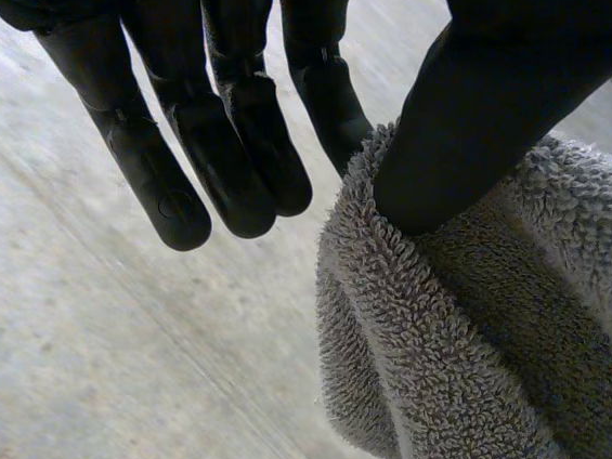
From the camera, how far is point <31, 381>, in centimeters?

52.6 cm

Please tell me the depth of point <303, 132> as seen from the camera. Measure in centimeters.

86.6 cm

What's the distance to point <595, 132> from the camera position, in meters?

1.274 m

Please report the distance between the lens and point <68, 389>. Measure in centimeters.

53.8 cm

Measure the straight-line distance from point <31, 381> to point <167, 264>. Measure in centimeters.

23.2 cm

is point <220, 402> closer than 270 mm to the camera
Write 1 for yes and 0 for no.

0

